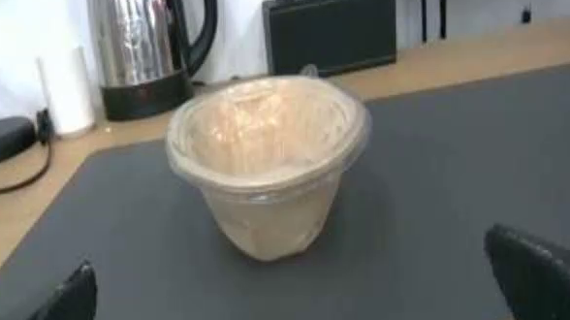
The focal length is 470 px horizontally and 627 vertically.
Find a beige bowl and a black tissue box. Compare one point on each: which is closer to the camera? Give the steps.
Beige bowl: at (267, 146), depth: about 40.9 cm
Black tissue box: at (341, 30), depth: about 70.5 cm
Compare the depths: 40.9 < 70.5
Closer to the camera: beige bowl
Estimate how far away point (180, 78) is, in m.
0.72
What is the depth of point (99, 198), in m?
0.47
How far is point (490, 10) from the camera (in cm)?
255.2
